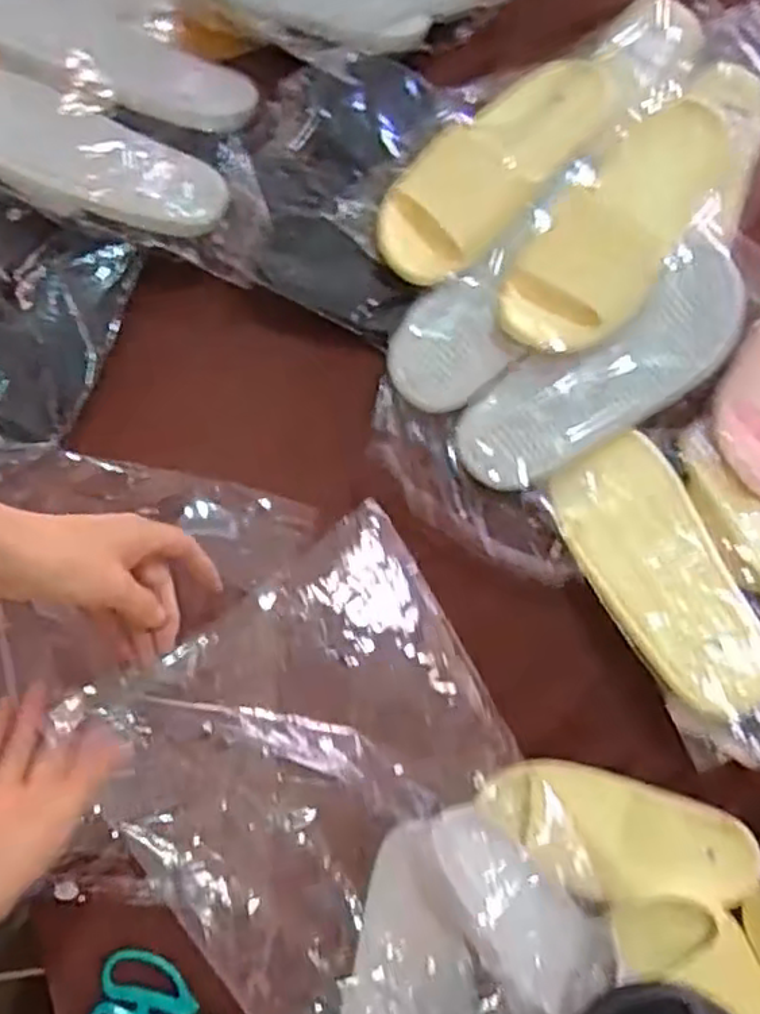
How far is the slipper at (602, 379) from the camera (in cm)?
73.8
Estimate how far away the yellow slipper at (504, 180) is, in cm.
73.2
